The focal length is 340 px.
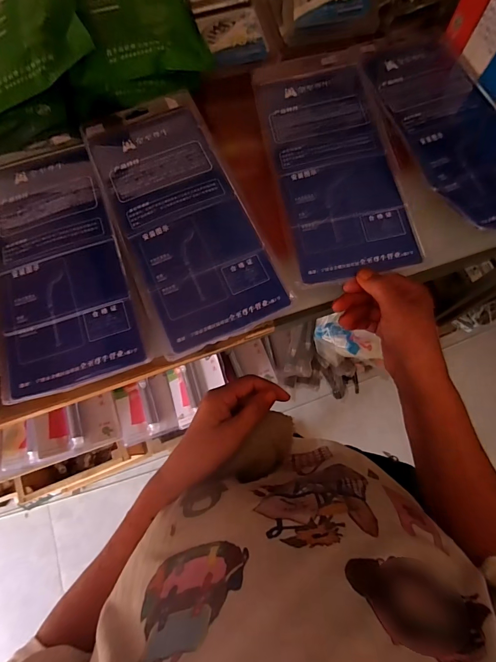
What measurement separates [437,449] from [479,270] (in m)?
0.701

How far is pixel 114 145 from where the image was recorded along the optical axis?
0.410 meters

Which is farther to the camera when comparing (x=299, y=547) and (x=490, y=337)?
(x=490, y=337)

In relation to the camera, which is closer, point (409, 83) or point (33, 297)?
point (33, 297)

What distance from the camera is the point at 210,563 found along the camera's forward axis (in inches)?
8.56

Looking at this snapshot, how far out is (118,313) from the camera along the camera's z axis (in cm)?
35.1

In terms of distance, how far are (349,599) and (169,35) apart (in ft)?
1.987

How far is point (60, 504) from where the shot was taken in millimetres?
1313

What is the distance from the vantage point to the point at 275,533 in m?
0.232

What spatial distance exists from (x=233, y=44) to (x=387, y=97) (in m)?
0.237

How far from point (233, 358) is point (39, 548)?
1.192 metres

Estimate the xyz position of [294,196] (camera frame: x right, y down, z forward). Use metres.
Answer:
(0.054, -0.154, 0.392)

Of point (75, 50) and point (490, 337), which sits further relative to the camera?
point (490, 337)

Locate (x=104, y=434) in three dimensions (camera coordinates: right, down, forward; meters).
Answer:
(-0.335, 0.239, 0.795)

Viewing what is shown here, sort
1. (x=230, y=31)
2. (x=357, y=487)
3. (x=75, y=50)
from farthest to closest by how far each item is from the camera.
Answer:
(x=230, y=31)
(x=75, y=50)
(x=357, y=487)

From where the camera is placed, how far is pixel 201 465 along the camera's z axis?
0.311 metres

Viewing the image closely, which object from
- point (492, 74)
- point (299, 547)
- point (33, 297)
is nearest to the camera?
point (299, 547)

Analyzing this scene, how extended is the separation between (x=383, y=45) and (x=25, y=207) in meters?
0.521

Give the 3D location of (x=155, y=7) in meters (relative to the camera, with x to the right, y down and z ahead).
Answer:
(-0.122, -0.426, 0.451)

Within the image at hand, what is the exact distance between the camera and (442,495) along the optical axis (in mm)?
311

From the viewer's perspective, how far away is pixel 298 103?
438 mm

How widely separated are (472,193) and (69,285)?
46.3 cm

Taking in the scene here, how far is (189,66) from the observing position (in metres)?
0.446
